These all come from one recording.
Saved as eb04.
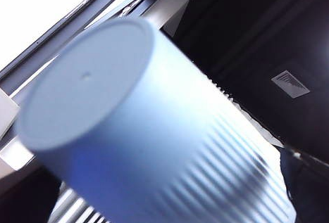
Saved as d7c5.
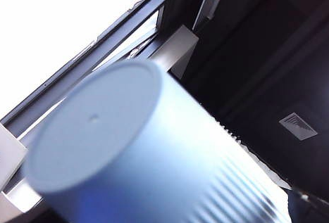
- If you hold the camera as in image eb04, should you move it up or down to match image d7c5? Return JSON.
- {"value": "up"}
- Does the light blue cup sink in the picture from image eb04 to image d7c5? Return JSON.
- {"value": "yes"}
